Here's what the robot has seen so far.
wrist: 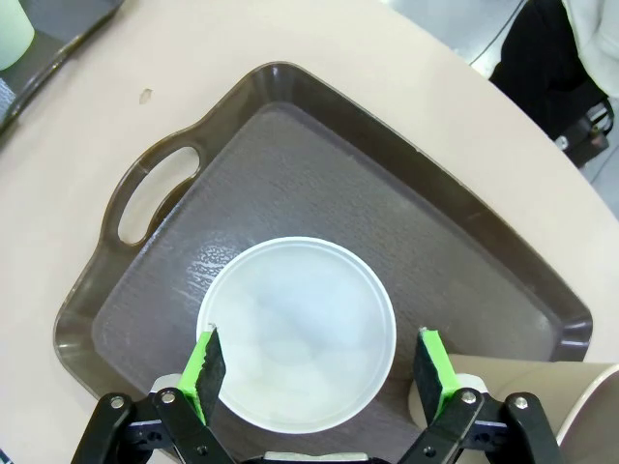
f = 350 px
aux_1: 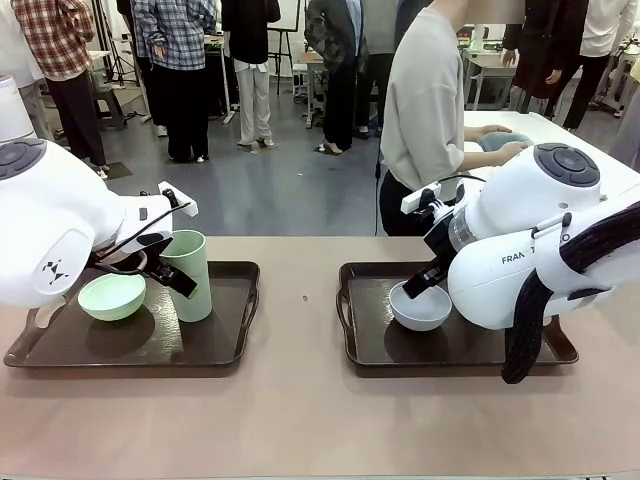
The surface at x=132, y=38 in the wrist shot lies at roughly 27 centimetres from the camera.
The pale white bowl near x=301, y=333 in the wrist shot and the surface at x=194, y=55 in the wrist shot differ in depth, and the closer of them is the pale white bowl near x=301, y=333 in the wrist shot.
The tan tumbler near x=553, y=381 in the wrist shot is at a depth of 12 centimetres.
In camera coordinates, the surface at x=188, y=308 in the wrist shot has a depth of 23 centimetres.
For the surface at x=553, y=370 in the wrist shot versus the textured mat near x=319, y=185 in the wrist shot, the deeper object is the textured mat near x=319, y=185 in the wrist shot.
